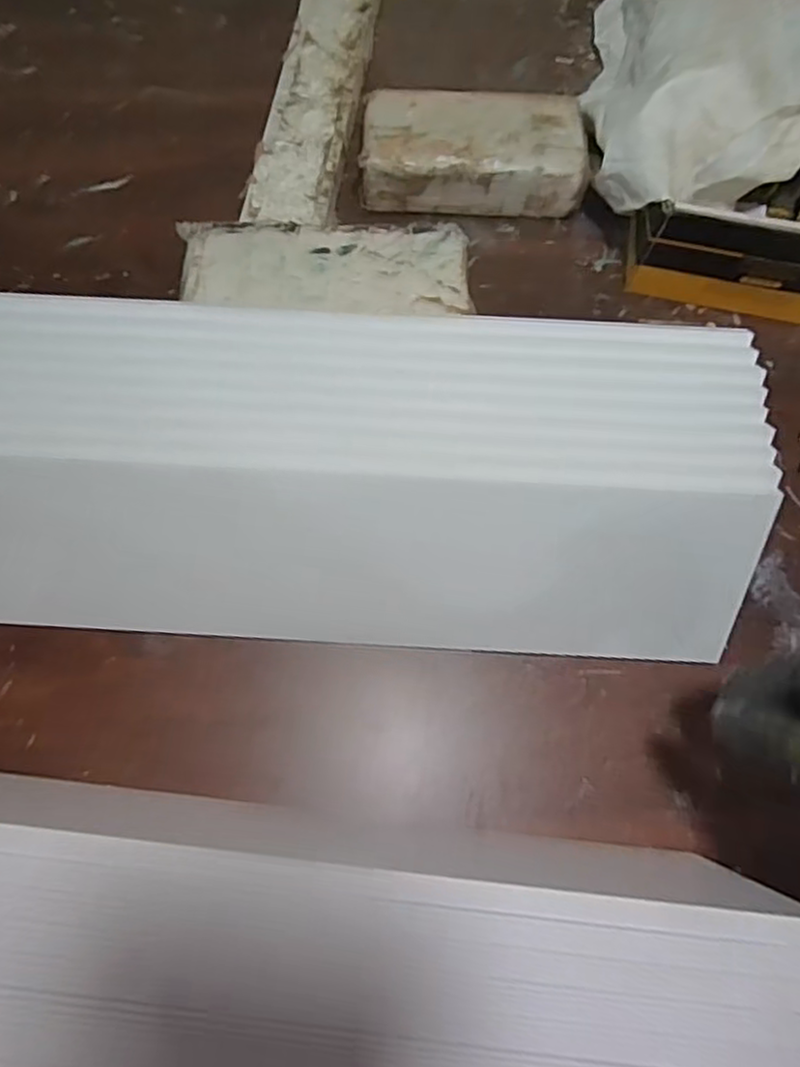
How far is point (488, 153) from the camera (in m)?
0.610
